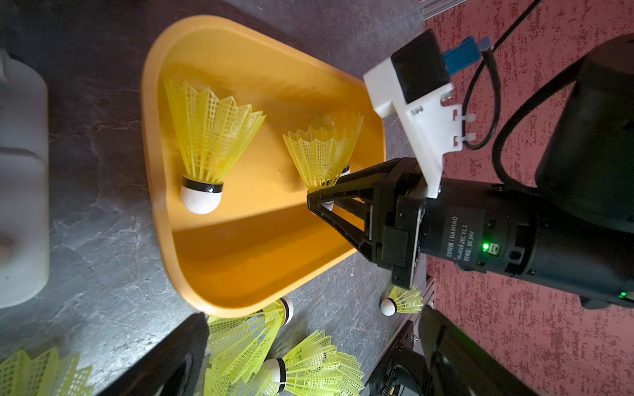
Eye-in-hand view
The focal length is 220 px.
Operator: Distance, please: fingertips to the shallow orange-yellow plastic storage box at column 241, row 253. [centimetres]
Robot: Distance is 12.4 cm.
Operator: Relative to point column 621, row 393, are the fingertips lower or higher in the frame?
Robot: The fingertips are higher in the frame.
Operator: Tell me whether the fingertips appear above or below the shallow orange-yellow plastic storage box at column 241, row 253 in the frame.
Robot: The fingertips appear below the shallow orange-yellow plastic storage box at column 241, row 253 in the frame.
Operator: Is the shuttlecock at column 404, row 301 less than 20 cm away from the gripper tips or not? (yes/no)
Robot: No
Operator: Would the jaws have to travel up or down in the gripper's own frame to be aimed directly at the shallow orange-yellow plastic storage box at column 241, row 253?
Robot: Go down.
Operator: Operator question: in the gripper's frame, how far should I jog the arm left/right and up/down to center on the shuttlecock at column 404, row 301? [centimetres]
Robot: It's 17.2 cm right and 27.2 cm down.
